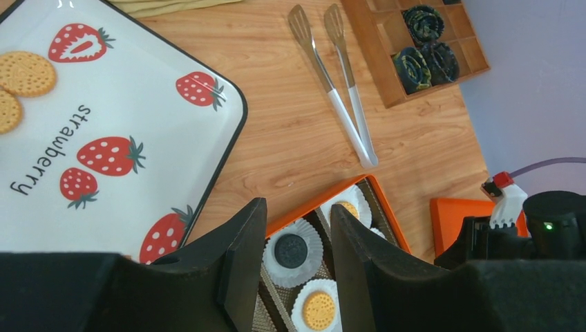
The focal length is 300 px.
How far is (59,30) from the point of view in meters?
0.331

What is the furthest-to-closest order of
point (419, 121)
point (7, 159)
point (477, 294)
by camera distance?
point (419, 121)
point (7, 159)
point (477, 294)

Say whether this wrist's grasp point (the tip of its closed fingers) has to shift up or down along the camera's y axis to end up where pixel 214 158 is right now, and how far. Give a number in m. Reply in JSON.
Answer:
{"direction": "up", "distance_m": 0.032}

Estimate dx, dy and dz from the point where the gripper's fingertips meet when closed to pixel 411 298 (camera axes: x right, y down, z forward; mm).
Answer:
(19, 2, -102)

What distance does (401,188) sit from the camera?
21.62 inches

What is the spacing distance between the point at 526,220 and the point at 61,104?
0.544 m

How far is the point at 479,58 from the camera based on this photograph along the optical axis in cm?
70.2

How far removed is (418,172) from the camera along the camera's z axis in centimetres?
58.0

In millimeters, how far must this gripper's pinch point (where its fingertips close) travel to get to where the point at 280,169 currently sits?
288

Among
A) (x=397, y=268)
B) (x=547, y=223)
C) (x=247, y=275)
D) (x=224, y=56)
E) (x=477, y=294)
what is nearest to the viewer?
(x=477, y=294)

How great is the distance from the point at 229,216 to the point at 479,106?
2.285 feet

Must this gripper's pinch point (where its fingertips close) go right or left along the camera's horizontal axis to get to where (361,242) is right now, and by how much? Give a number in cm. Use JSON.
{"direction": "right", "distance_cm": 2.0}

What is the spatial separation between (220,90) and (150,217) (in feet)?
0.611

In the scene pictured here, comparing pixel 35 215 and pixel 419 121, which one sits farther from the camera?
pixel 419 121

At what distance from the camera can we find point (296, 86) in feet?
1.572

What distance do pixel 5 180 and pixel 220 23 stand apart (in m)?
0.318

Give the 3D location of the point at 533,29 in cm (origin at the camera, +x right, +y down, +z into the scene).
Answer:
(50.2, -29.7, 62.8)

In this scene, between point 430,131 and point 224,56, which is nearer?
point 224,56

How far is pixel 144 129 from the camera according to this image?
1.163 feet

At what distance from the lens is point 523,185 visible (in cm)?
71.1

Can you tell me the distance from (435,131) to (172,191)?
1.745 feet

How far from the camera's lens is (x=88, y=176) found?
31.8cm

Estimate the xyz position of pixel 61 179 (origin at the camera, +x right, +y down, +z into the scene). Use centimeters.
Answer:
(-24.6, 1.1, 30.6)

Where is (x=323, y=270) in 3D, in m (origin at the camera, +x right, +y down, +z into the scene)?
(0.036, 0.142, 0.418)

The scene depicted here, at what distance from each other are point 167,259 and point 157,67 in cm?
36.7

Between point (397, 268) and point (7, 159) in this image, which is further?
point (7, 159)

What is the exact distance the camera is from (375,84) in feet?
1.875
